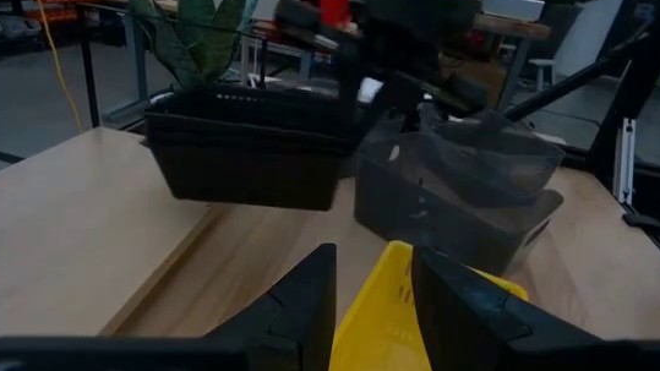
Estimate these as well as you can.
Tell me which of the point at (34, 47) and the yellow basket is more distant from the lens. (Use n/a if it's out of view.)
Answer:
the point at (34, 47)
